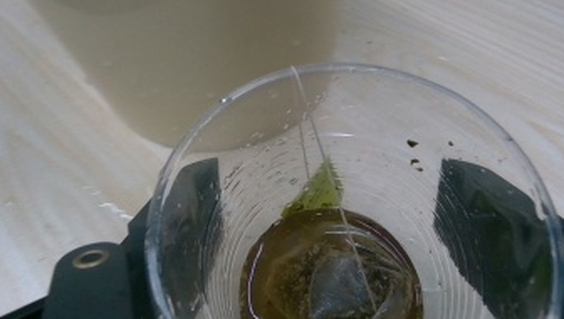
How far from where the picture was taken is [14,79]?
0.213m

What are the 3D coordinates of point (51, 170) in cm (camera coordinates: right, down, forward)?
(-11.0, 0.5, 17.8)

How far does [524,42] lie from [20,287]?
11.80 inches

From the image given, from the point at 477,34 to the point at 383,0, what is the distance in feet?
0.222

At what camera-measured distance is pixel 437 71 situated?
0.215m

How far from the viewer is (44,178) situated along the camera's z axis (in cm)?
17.6

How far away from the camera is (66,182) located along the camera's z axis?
0.573 feet

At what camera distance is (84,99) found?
20.4 centimetres

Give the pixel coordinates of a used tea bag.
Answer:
(336, 287)

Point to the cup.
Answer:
(356, 215)

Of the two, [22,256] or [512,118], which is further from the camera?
[512,118]

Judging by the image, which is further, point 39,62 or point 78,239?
point 39,62

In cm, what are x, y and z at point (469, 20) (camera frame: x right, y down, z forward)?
(12.7, -9.4, 24.1)

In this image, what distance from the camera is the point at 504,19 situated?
242mm

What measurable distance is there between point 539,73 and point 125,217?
0.243 m

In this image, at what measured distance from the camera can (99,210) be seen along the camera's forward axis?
0.166 metres

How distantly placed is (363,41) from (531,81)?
102 millimetres

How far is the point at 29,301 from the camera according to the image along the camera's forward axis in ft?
0.469
